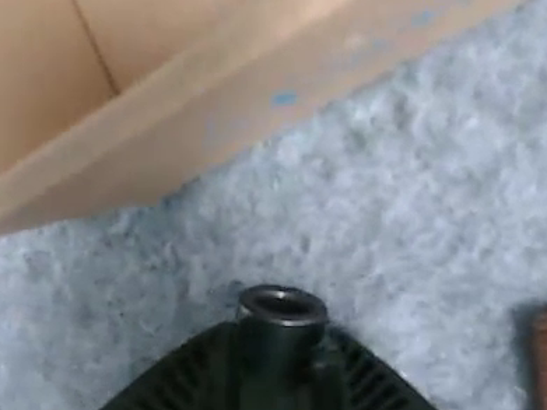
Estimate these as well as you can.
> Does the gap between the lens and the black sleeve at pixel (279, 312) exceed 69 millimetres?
yes
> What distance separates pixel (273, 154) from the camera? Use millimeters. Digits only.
142
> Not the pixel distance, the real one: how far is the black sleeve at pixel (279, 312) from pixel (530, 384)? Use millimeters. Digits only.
58
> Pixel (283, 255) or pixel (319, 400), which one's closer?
pixel (319, 400)
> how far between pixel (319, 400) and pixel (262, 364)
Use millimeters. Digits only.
12
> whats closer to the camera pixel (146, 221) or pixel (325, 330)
pixel (325, 330)
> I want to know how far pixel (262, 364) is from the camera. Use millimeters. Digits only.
115
